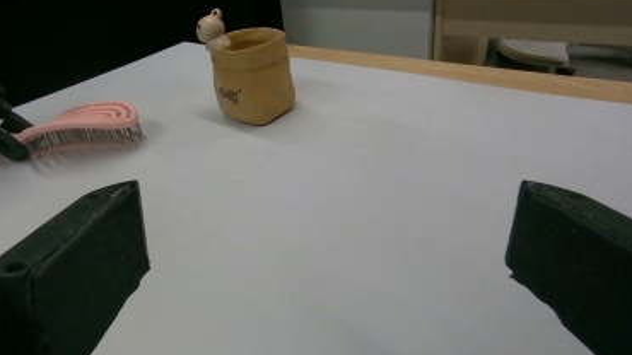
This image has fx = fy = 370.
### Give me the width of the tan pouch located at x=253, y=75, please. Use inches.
3.0

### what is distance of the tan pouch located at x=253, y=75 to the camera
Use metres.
0.340

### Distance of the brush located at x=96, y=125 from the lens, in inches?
14.1

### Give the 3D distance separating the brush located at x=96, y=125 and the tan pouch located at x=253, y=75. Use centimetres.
16.1

